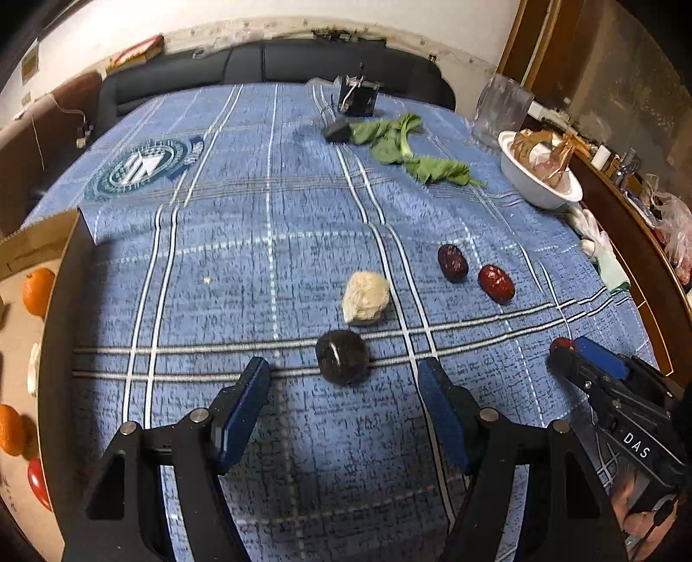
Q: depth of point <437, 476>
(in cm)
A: 10.2
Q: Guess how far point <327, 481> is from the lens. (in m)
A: 0.096
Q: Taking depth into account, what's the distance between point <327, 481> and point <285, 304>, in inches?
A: 3.7
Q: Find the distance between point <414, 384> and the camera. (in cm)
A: 13.1
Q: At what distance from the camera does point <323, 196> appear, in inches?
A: 8.0
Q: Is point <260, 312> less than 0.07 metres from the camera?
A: no
